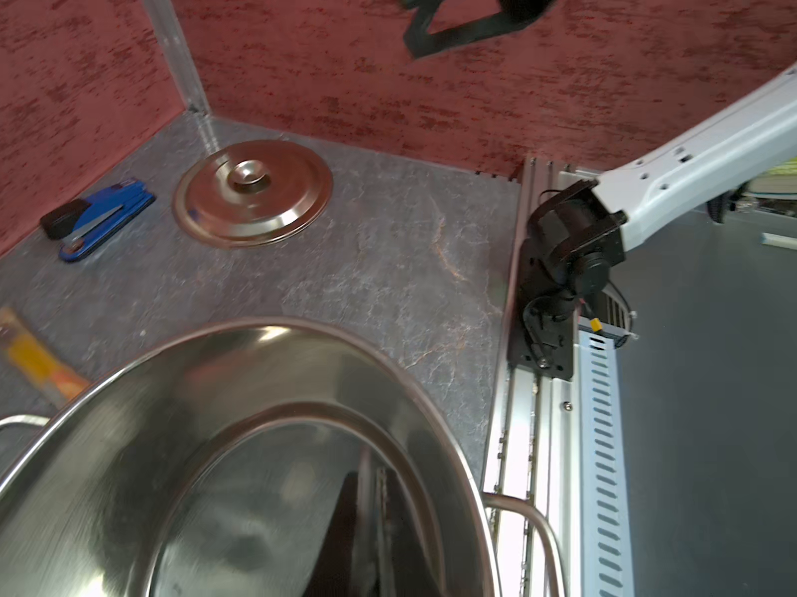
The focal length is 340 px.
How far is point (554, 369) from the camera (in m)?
0.385
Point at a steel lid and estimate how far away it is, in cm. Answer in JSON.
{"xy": [253, 191], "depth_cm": 54.6}
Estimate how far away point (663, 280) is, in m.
0.462
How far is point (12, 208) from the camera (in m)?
0.515
